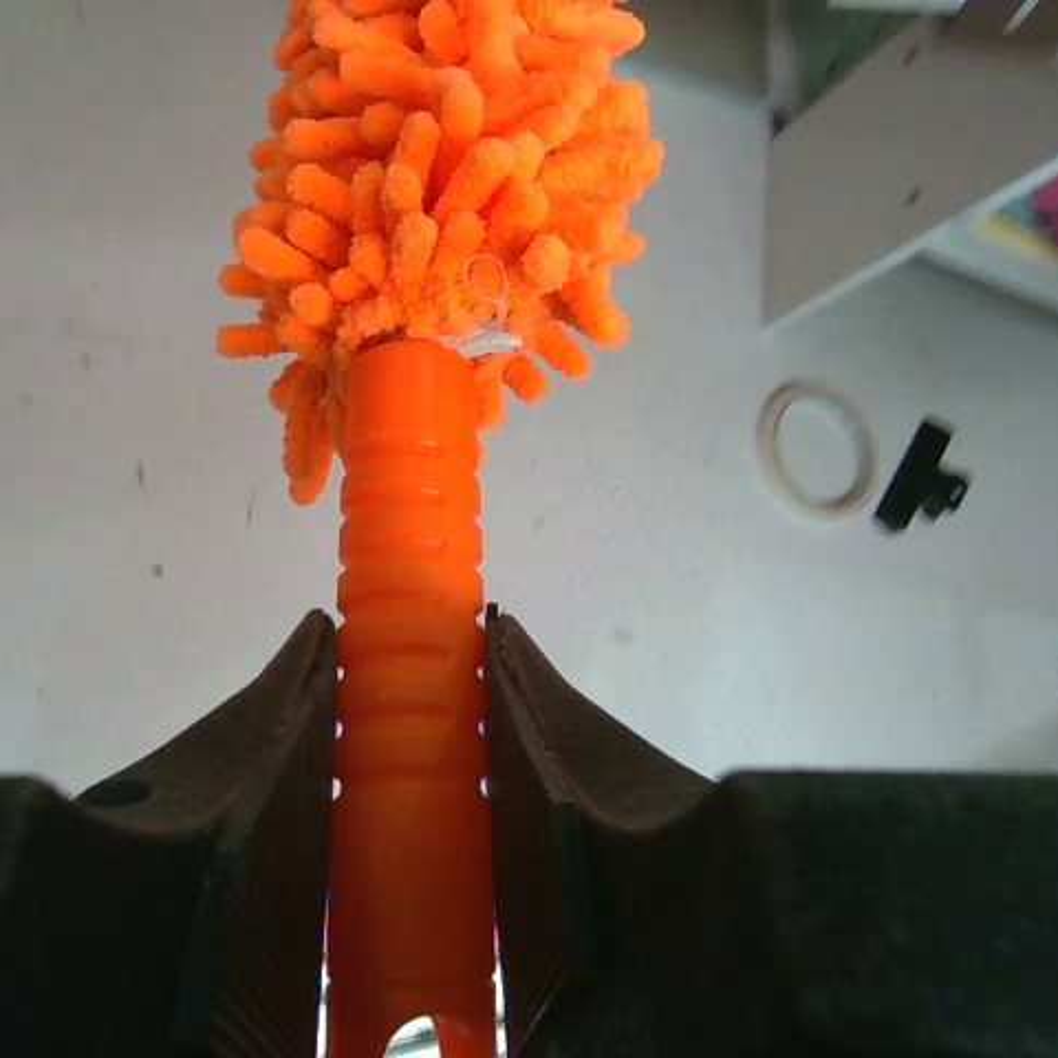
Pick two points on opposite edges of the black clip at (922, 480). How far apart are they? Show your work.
Physical size ~ 5.0 cm
Edge pixels: (898, 467), (962, 501)
Size in the image = sqrt((962 - 898)**2 + (501 - 467)**2) = 72 px
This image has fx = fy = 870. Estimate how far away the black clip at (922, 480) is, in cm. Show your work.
Distance = focal length * physical size / size in the image = 870 * 5.0 / 72 = 60.4 cm
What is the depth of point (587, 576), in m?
0.499
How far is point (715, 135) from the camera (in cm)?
60.2
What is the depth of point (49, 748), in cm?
38.9
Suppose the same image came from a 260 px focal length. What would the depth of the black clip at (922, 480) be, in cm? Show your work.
Distance = focal length * physical size / size in the image = 260 * 5.0 / 72 = 18.1 cm
